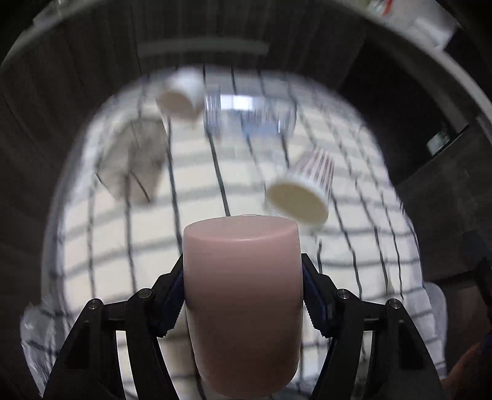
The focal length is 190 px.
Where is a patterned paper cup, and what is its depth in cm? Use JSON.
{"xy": [299, 195], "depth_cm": 18.5}
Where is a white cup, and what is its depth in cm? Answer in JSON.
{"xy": [181, 98], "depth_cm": 22.9}
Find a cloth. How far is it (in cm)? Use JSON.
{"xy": [115, 247], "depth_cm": 18.1}
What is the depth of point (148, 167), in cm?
19.6
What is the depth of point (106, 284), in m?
0.162
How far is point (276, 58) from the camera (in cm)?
65.5
